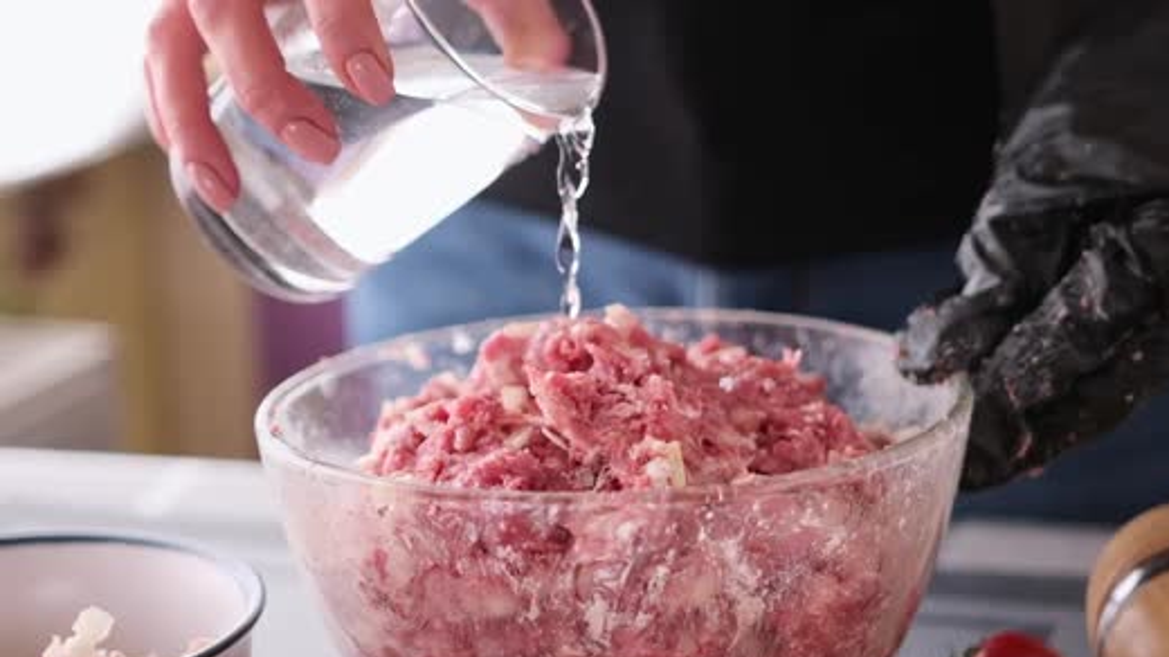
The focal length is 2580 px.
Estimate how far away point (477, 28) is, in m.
0.765
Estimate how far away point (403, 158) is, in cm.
76.1
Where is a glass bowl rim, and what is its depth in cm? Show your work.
Location: (666, 496)
Opposite edges: (255, 421), (970, 408)
Size in the image = sqrt((970 - 255)**2 + (421 - 408)**2) = 715 px
Actual size ~ 19.9 cm
Depth = focal length * actual size / size in the image = 2580 * 19.9 / 715 = 71.8 cm
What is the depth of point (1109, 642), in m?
0.743
